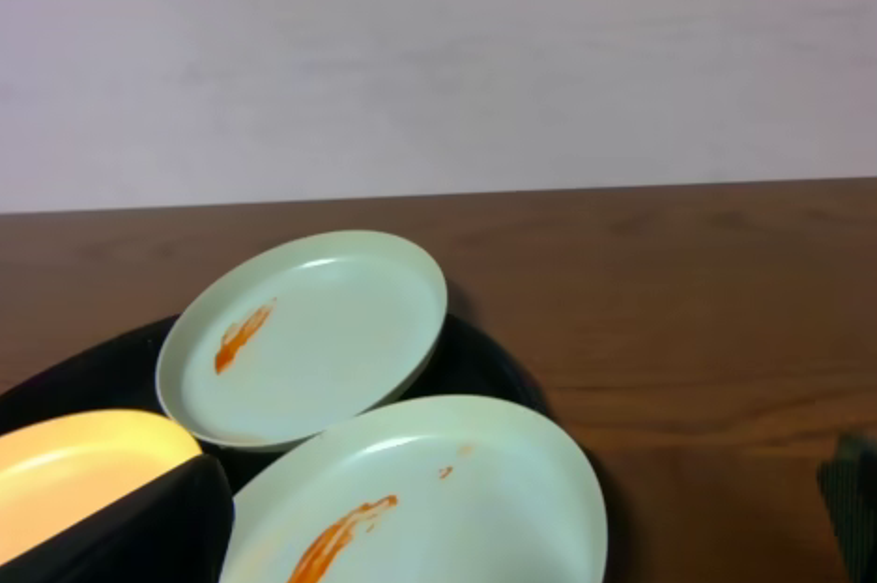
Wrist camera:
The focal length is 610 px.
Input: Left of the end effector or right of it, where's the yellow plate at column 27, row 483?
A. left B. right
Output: A.
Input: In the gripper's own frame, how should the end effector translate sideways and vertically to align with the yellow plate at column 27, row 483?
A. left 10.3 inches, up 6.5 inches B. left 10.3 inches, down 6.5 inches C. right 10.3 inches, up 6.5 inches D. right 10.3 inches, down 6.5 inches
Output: B.
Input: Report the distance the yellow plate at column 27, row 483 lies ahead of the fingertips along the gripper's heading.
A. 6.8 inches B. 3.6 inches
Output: A.
